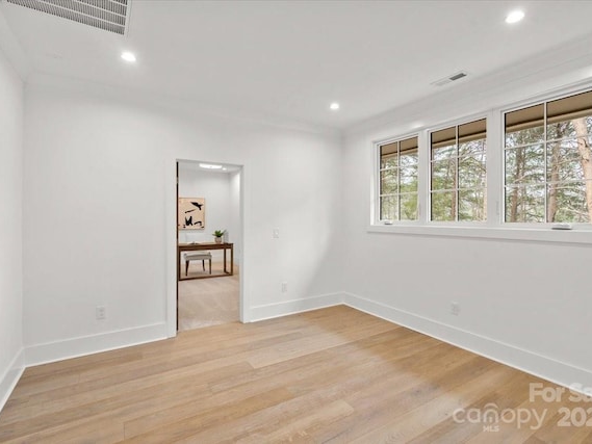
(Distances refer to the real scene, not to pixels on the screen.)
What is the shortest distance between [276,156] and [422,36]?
2.28 m

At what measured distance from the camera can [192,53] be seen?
2485 mm

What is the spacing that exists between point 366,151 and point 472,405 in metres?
3.10

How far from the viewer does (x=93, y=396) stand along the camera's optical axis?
2323mm

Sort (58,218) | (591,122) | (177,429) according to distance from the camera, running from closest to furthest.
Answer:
(177,429), (591,122), (58,218)

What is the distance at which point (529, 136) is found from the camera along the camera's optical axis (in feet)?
8.95

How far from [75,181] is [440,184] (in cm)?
376

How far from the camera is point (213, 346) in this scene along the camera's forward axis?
3.18m

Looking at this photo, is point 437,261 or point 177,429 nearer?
point 177,429

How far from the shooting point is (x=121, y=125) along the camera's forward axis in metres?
3.20

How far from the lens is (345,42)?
7.53 feet

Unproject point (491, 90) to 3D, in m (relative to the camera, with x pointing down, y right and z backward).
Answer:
(-1.22, 1.82, -2.85)

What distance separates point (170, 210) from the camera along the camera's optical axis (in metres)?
3.42

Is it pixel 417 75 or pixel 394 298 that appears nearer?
pixel 417 75

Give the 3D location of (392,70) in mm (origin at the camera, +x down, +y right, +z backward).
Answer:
(-1345, 860, -2736)

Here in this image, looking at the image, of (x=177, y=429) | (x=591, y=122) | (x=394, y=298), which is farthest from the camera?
(x=394, y=298)

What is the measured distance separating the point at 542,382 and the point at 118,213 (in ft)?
13.3

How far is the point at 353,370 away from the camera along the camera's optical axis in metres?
2.65

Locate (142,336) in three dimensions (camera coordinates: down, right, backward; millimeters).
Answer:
(1200, -1609, -3305)

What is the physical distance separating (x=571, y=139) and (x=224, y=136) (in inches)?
132

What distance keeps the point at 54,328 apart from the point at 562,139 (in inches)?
186

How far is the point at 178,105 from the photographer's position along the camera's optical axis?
3463 millimetres
